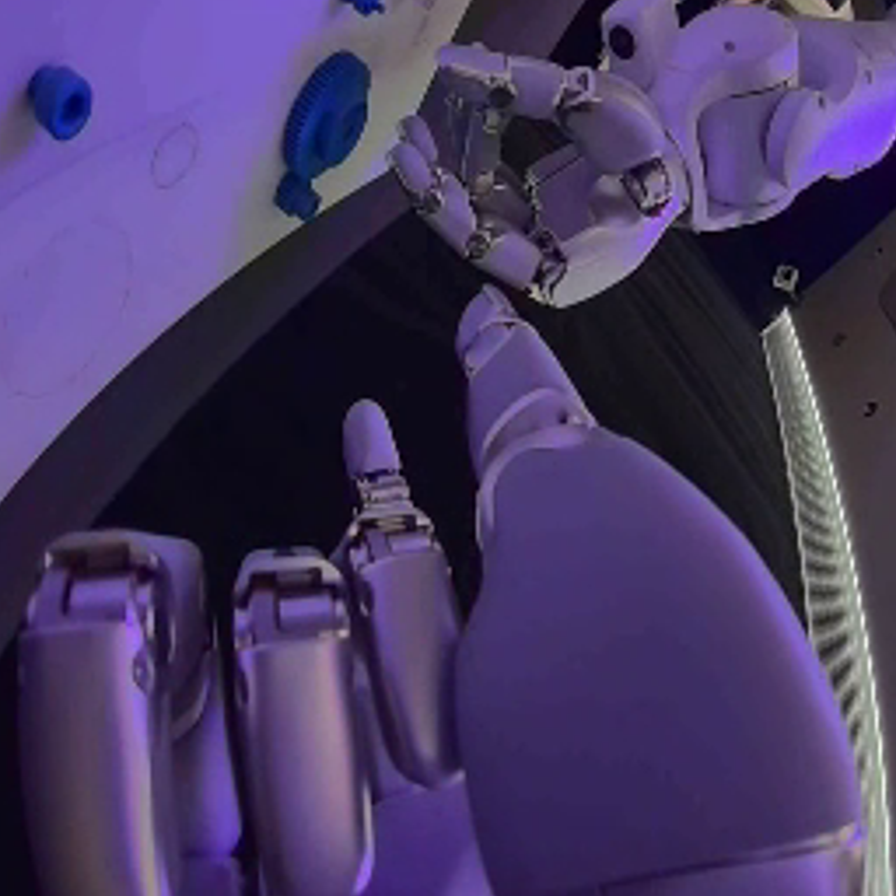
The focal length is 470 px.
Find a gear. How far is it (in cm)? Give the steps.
Pixel: (323, 124)
Opposite edges: (300, 171), (358, 56)
Apparent span = sqrt((358 - 300)^2 + (171 - 56)^2) = 129 px
Actual span: about 5.9 cm
Distance from the camera = focal length * actual span / apparent span = 470 * 5.9 / 129 = 21.5 cm
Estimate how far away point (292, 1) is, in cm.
13.9
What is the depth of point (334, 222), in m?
0.365
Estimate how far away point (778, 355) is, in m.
2.308
